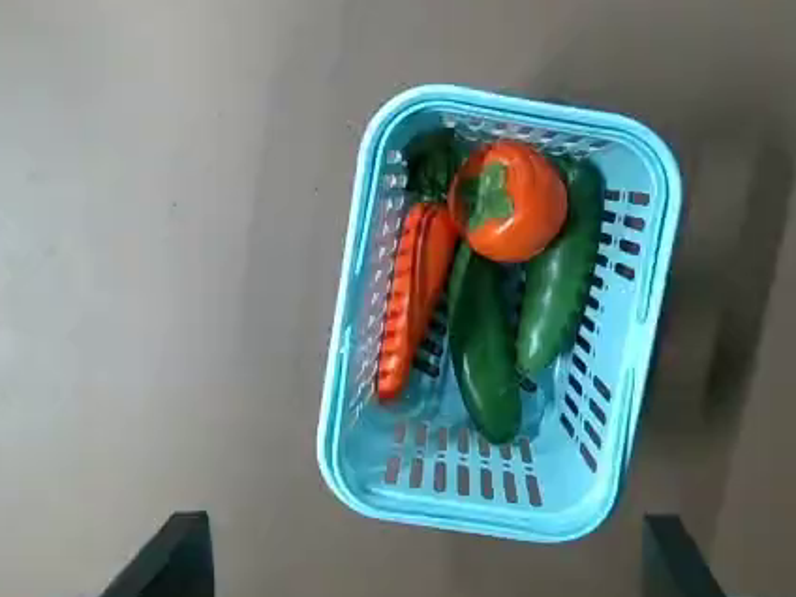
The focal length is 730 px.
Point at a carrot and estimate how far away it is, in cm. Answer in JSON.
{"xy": [428, 229], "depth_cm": 55.3}
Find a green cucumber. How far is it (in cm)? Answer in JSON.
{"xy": [479, 333], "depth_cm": 56.9}
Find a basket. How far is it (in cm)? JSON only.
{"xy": [408, 460], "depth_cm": 52.7}
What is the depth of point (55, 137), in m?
0.576
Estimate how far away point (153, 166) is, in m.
0.582
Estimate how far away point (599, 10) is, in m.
0.576
